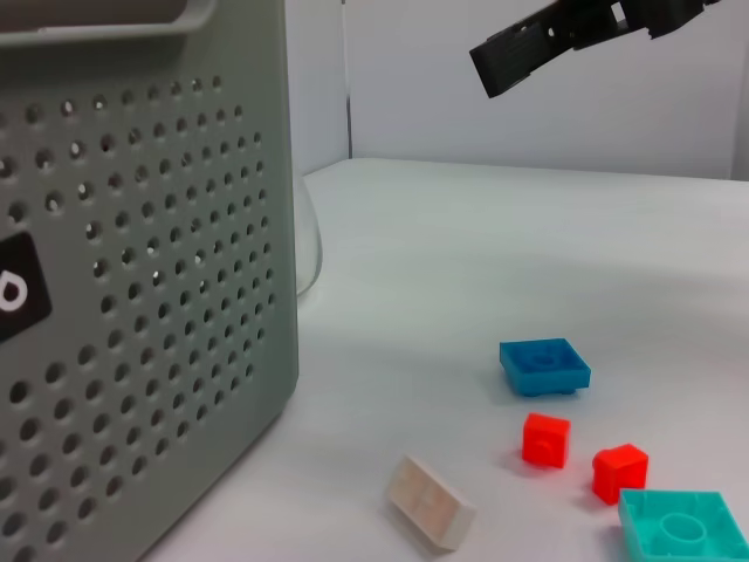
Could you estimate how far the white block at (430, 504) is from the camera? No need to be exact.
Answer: 0.23 m
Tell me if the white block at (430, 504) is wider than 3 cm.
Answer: no
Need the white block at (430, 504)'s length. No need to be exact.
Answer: 0.03 m
